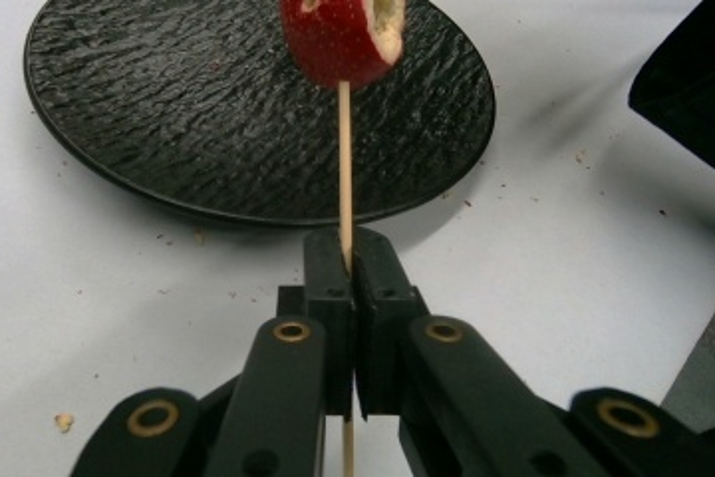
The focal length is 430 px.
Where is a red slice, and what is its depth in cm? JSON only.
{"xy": [342, 32], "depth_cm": 8.6}
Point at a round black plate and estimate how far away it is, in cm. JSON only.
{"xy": [175, 100], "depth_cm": 18.4}
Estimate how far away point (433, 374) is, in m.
0.061
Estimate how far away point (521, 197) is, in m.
0.196
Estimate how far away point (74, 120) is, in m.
0.156
